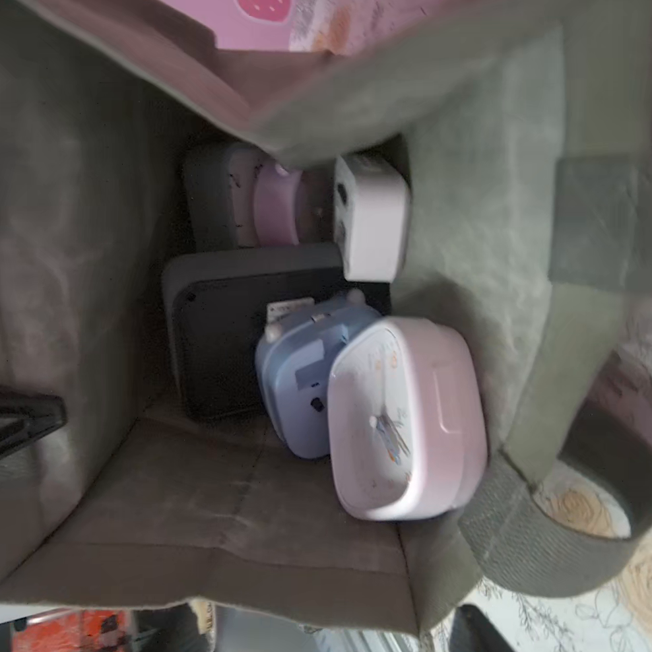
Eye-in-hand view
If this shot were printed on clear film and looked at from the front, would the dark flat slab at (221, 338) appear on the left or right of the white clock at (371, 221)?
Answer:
left
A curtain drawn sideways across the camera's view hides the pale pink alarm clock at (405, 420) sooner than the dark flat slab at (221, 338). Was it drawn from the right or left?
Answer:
right
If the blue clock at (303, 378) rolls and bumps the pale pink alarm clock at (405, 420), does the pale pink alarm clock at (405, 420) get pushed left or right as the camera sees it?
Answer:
right
